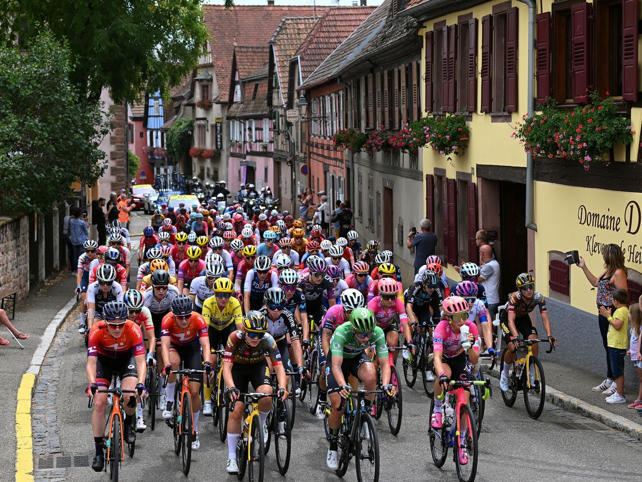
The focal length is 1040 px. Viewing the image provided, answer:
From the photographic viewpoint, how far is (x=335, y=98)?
4132 cm

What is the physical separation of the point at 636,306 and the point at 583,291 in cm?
296

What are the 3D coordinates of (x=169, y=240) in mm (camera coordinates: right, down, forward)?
(-2963, -11, 20324)

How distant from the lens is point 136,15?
28451 mm

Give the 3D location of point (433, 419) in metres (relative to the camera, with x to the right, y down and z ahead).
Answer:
(1.07, 1.69, 9.89)

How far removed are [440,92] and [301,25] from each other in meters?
38.5

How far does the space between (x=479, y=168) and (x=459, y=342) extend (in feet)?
32.4

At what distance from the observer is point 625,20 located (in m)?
13.3

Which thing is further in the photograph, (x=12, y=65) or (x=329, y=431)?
(x=12, y=65)

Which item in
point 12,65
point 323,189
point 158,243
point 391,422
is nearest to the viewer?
point 391,422

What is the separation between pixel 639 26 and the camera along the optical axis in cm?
1307

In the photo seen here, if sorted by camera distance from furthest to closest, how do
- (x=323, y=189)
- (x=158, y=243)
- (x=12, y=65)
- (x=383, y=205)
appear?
(x=323, y=189), (x=383, y=205), (x=12, y=65), (x=158, y=243)

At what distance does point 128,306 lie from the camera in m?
11.0

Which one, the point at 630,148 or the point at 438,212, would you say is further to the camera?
the point at 438,212

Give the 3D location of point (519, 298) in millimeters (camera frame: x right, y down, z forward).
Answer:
(2402, 689, 12618)

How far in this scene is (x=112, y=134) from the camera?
56675 millimetres

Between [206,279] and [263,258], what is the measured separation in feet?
2.69

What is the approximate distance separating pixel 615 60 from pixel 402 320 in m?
5.00

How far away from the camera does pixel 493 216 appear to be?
1977cm

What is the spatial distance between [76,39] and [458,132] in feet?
41.9

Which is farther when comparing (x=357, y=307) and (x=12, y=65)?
(x=12, y=65)

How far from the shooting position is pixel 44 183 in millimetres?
24035

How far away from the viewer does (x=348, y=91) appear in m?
37.2
